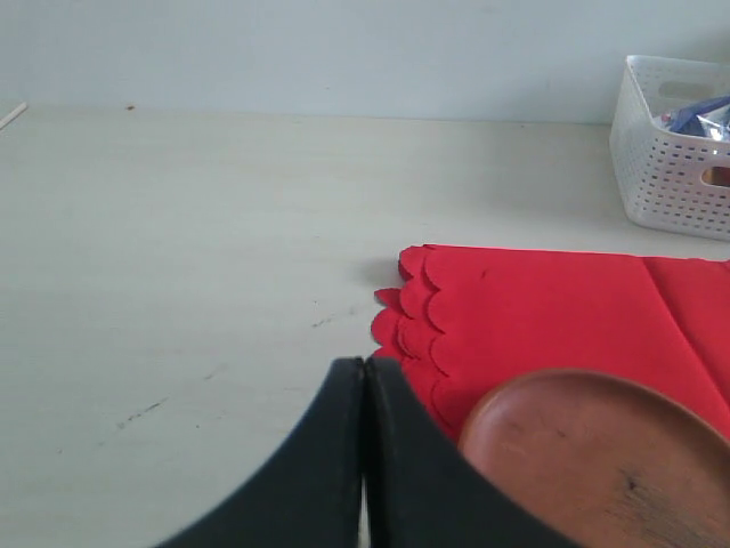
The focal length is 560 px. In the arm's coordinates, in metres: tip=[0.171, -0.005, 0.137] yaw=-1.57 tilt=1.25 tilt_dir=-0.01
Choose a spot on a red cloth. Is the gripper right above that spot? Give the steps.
Red cloth: pixel (477, 319)
Where the gripper would land: below the picture
Offset right in the picture ≈ 0.079 m
Offset up in the picture ≈ 0.185 m
Picture right, in the arm's axes = (cos(yaw), sin(yaw)) = (cos(-1.57), sin(-1.57)) = (0.001, -1.000)
Picture up, in the arm's axes = (-sin(yaw), cos(yaw)) = (1.000, 0.001)
Move = offset right * picture right + offset up * picture up = 0.079 * (0.001, -1.000) + 0.185 * (1.000, 0.001) = (0.185, -0.079) m
Goal = tip + move = (0.171, -0.005) + (0.185, -0.079) = (0.356, -0.084) m
Distance to move = sqrt(0.185^2 + (-0.079)^2) = 0.201 m
Lined up (within 0.02 m)? 0.201 >= 0.02, so no
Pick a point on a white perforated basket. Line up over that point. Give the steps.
White perforated basket: pixel (659, 166)
Where the gripper would land: below the picture
Offset right in the picture ≈ 0.236 m
Offset up in the picture ≈ 0.315 m
Picture right, in the arm's axes = (cos(yaw), sin(yaw)) = (cos(-1.57), sin(-1.57)) = (0.001, -1.000)
Picture up, in the arm's axes = (-sin(yaw), cos(yaw)) = (1.000, 0.001)
Move = offset right * picture right + offset up * picture up = 0.236 * (0.001, -1.000) + 0.315 * (1.000, 0.001) = (0.315, -0.236) m
Goal = tip + move = (0.171, -0.005) + (0.315, -0.236) = (0.486, -0.241) m
Distance to move = sqrt(0.315^2 + (-0.236)^2) = 0.394 m
Lined up to begin with (within 0.02 m)? 0.394 >= 0.02, so no
